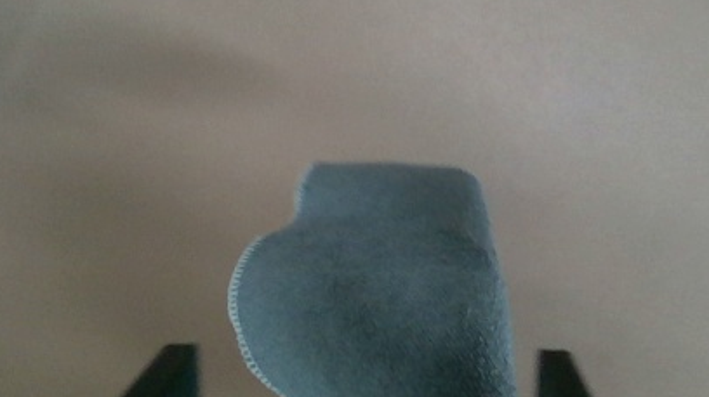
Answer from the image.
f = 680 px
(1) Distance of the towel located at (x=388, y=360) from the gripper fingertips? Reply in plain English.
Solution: The towel located at (x=388, y=360) is located 1.0 in from the end effector's fingertips.
